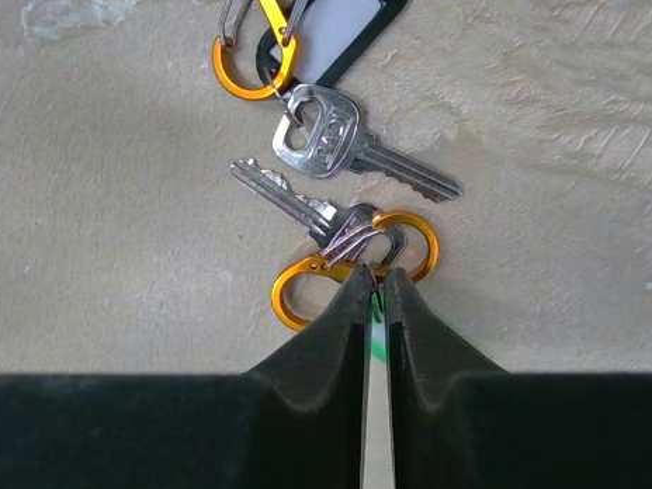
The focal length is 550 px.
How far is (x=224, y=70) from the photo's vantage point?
5.76 inches

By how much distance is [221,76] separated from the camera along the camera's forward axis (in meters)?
0.15

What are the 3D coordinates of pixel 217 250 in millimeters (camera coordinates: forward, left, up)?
(166, 32, -2)

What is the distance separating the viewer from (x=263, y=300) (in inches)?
6.67

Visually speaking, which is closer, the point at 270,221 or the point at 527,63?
the point at 527,63

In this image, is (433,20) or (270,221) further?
(270,221)

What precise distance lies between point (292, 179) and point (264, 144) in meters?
0.01

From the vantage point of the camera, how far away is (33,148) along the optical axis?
16.3cm

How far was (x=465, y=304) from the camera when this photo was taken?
16.3 cm

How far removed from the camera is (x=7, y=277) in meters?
0.18

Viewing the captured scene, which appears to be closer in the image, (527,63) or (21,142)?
(527,63)

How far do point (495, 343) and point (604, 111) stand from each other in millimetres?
74

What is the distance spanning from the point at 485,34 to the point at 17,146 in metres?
0.13

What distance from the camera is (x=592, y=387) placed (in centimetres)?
3.3

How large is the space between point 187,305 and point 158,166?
0.140 ft

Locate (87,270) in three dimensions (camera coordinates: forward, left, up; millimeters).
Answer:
(173, 71, -8)

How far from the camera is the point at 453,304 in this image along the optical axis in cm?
16.3

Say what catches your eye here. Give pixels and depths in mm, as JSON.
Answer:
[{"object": "black tag", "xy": [344, 11], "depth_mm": 140}]
